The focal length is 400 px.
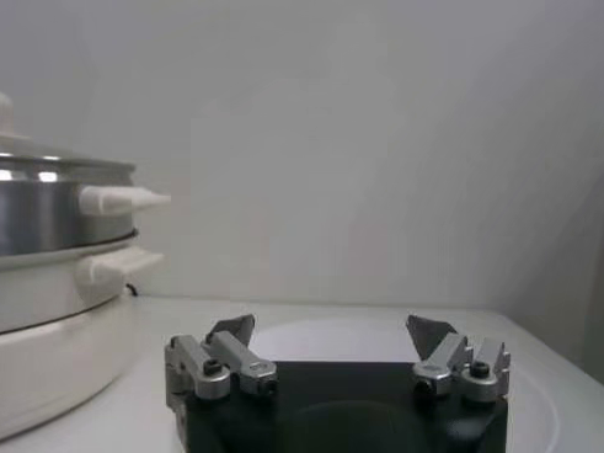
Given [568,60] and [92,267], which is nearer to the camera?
[92,267]

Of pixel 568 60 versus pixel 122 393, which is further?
pixel 568 60

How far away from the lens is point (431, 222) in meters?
0.700

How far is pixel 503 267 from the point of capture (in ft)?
2.330

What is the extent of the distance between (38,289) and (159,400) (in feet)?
0.496

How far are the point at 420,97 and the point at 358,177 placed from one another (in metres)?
0.168

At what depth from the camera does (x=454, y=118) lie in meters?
0.674

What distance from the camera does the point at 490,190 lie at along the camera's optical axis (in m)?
0.691

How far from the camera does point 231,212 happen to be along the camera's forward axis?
70.3 centimetres

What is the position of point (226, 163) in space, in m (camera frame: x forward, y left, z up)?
(0.692, 0.127, 0.108)

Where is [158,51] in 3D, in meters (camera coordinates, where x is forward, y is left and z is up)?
(0.668, 0.237, 0.289)

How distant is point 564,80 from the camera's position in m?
0.662

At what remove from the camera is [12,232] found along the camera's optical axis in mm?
298

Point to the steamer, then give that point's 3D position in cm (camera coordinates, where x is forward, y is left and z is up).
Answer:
(0, 209), at (29.2, 21.5, 1.2)

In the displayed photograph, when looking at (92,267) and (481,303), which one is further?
(481,303)

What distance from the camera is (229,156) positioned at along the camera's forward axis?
0.691m

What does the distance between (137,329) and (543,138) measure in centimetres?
71.8

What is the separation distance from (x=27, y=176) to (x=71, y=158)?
0.042 meters
